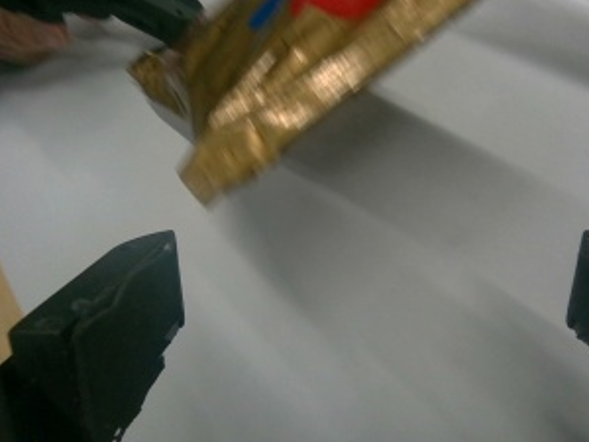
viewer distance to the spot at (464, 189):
0.145 m
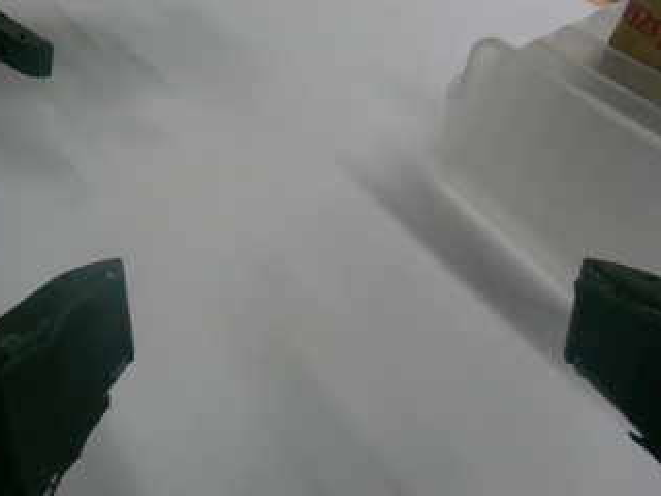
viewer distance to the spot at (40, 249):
0.215 m
